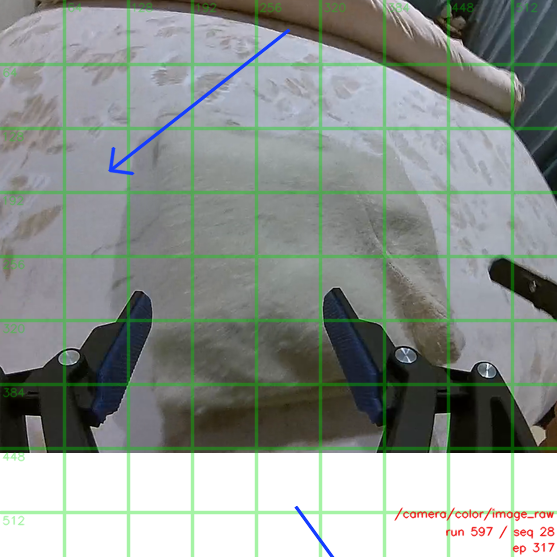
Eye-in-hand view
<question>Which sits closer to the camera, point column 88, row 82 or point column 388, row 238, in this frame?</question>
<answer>point column 388, row 238</answer>
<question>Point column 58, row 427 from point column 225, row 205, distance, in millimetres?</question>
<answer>181 mm</answer>
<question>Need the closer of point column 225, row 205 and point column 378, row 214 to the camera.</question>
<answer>point column 225, row 205</answer>
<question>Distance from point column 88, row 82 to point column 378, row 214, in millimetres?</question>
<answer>394 mm</answer>
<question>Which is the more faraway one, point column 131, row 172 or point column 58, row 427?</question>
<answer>point column 131, row 172</answer>
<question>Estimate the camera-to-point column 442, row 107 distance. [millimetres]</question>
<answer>710 mm</answer>
